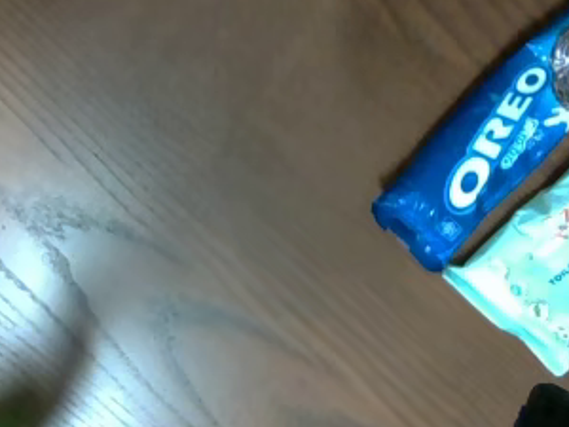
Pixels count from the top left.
### What's the distance from my viewpoint to pixel (412, 207)? Use a full sentence.
The camera sees pixel (412, 207) at a depth of 349 mm.

### What's the distance from my viewpoint to pixel (211, 114)? Use a full sentence.
The camera sees pixel (211, 114) at a depth of 355 mm.

### What's the distance from my viewpoint to pixel (541, 169)? Use a full sentence.
The camera sees pixel (541, 169) at a depth of 377 mm.

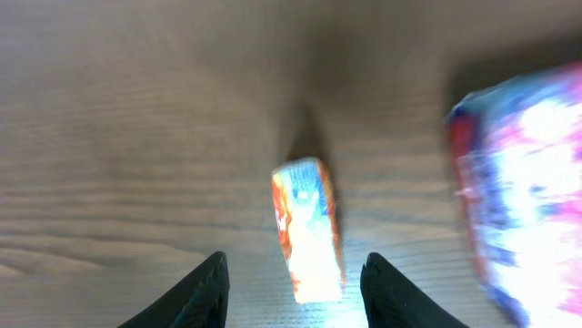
### What's the distance from my viewpoint to pixel (516, 268)? Use a full sentence.
The camera sees pixel (516, 268) at a depth of 137 mm.

### What's the distance from my viewpoint to pixel (417, 95)? Use a full sentence.
The camera sees pixel (417, 95) at a depth of 193 mm.

### What's the distance from my viewpoint to pixel (239, 285)? Use a full sentence.
The camera sees pixel (239, 285) at a depth of 213 mm.

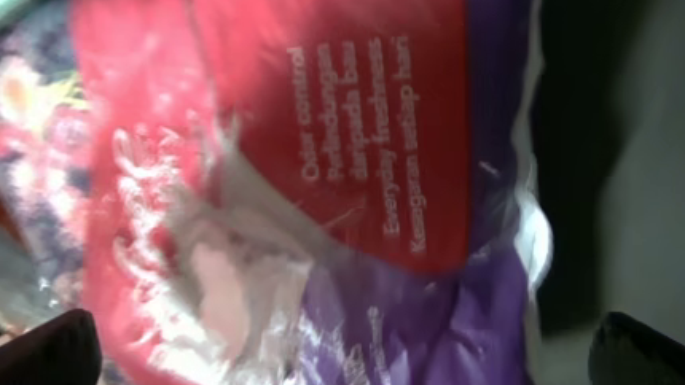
### What's the distance from my viewpoint to pixel (513, 283)? Use a full sentence.
The camera sees pixel (513, 283) at a depth of 100 mm.

### What's the distance from my viewpoint to pixel (34, 190)? Use a full sentence.
The camera sees pixel (34, 190) at a depth of 119 mm.

### What's the distance from my viewpoint to pixel (488, 266)? Use a full sentence.
The camera sees pixel (488, 266) at a depth of 101 mm.

